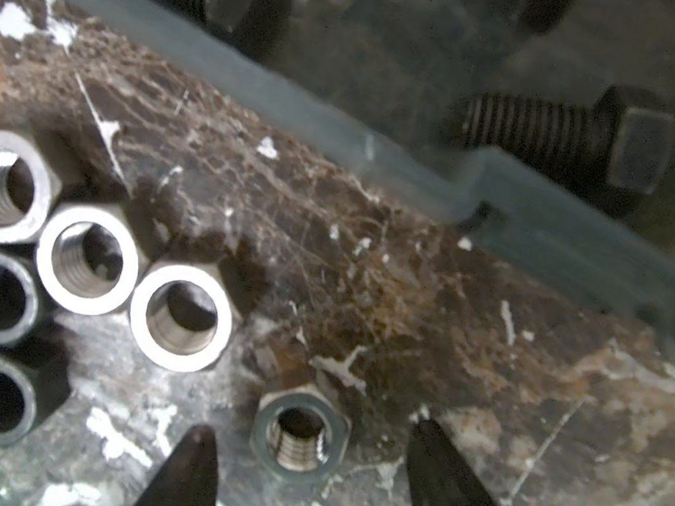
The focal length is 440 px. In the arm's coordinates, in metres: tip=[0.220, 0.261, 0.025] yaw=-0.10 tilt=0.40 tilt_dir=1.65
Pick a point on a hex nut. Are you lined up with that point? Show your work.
Hex nut: at (13, 389)
Where the gripper would land: (311, 426)
Offset right in the image ≈ -0.073 m
Offset up in the image ≈ 0.006 m
Image right, in the arm's axes = (cos(yaw), sin(yaw)) = (cos(-0.10), sin(-0.10)) = (0.995, -0.100)
Image up, in the arm's axes = (-sin(yaw), cos(yaw)) = (0.100, 0.995)
Move = offset right × image right + offset up × image up = -0.073 × (0.995, -0.100) + 0.006 × (0.100, 0.995) = (-0.072, 0.013) m
New position = tip + move = (0.220, 0.261) + (-0.072, 0.013) = (0.148, 0.274) m
Distance to move = √((-0.072)² + 0.013²) = 0.073 m
Lined up (within 0.02 m)? 0.073 ≥ 0.02, so no
